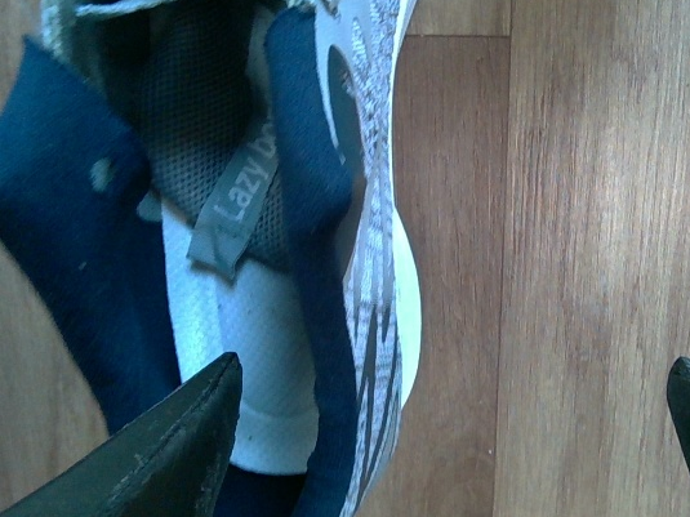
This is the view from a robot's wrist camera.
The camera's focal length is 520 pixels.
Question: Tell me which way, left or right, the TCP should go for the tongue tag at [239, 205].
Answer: left

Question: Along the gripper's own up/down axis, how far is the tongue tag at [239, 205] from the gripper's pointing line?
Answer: 1.2 centimeters up

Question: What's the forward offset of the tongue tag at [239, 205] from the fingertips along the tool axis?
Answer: ~5.1 centimeters

